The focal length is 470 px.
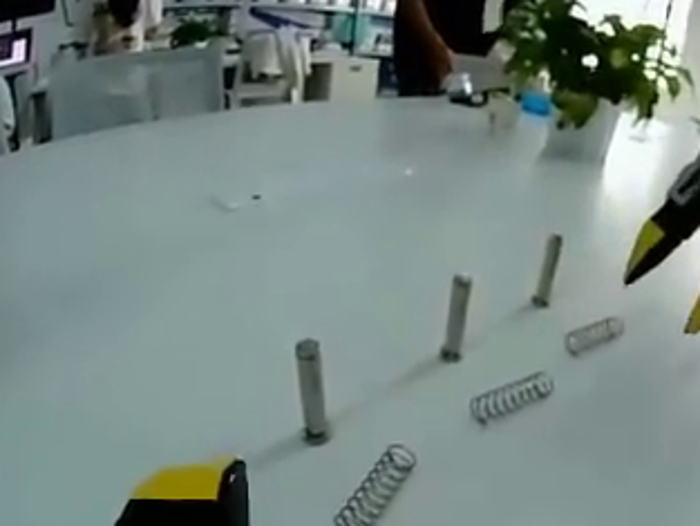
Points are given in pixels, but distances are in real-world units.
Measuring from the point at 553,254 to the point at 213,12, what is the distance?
4207mm

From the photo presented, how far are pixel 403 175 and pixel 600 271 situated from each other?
1.087ft

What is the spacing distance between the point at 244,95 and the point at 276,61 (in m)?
0.266

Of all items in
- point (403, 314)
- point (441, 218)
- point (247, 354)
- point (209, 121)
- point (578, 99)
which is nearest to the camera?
point (247, 354)

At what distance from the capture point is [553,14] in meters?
0.731

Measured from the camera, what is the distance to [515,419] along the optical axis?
0.248 m

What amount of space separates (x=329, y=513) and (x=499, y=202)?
0.476 m

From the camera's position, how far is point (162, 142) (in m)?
0.832

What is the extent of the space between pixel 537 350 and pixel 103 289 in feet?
1.154

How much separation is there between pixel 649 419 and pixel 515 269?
205 mm

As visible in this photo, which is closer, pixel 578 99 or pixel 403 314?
pixel 403 314

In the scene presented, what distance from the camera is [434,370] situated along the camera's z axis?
28.9cm

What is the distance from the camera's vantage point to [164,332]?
0.321 m

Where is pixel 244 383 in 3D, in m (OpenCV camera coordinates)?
(-0.067, 0.071, 0.278)

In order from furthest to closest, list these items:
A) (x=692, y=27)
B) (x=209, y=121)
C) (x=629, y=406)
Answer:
(x=692, y=27) → (x=209, y=121) → (x=629, y=406)

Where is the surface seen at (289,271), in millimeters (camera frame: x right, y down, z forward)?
(-52, 7, 404)

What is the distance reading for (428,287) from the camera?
38.5 centimetres

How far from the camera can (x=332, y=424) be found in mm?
250

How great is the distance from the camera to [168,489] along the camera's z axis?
93 millimetres

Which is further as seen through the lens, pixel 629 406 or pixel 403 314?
pixel 403 314

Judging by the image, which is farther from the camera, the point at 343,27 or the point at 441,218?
the point at 343,27

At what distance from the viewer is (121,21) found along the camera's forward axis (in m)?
1.844

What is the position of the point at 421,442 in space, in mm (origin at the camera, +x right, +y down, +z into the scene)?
(34, 95, 237)
